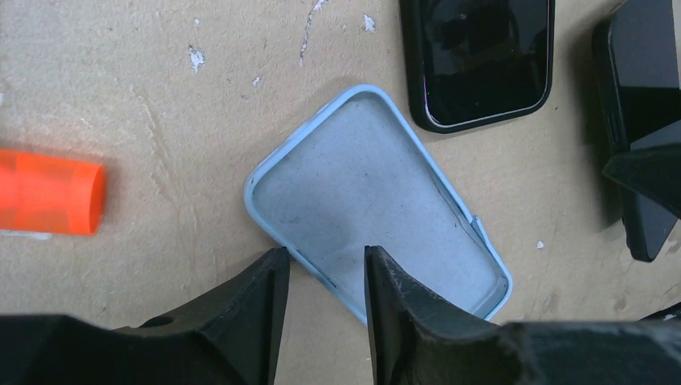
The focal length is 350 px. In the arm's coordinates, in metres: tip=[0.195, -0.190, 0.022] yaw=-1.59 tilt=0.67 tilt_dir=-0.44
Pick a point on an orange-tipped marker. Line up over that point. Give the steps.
Orange-tipped marker: at (50, 186)
Going straight down, the gripper lands at: (319, 242)
Offset right in the image ~ -0.093 m
Offset up in the image ~ 0.036 m
Image right, in the arm's axes = (cos(yaw), sin(yaw)) = (cos(-1.59), sin(-1.59)) = (-0.019, -1.000)
Image up, in the arm's axes = (-sin(yaw), cos(yaw)) = (1.000, -0.019)
Move = offset right * image right + offset up * image up = -0.093 * (-0.019, -1.000) + 0.036 * (1.000, -0.019) = (0.038, 0.092) m
Target = tip + move = (0.195, -0.190) + (0.038, 0.092) = (0.233, -0.098) m
Length of the move = sqrt(0.038**2 + 0.092**2) = 0.100 m
Lined up to begin with (within 0.02 m)? 0.100 >= 0.02, so no
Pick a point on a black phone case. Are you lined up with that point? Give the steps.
Black phone case: at (414, 91)
Going straight down, the gripper lands at: (319, 242)
Offset right in the image ~ 0.042 m
Offset up in the image ~ 0.069 m
Image right, in the arm's axes = (cos(yaw), sin(yaw)) = (cos(-1.59), sin(-1.59)) = (-0.019, -1.000)
Image up, in the arm's axes = (-sin(yaw), cos(yaw)) = (1.000, -0.019)
Move = offset right * image right + offset up * image up = 0.042 * (-0.019, -1.000) + 0.069 * (1.000, -0.019) = (0.068, -0.043) m
Target = tip + move = (0.195, -0.190) + (0.068, -0.043) = (0.263, -0.233) m
Length of the move = sqrt(0.068**2 + (-0.043)**2) = 0.080 m
Lined up (within 0.02 m)? 0.080 >= 0.02, so no
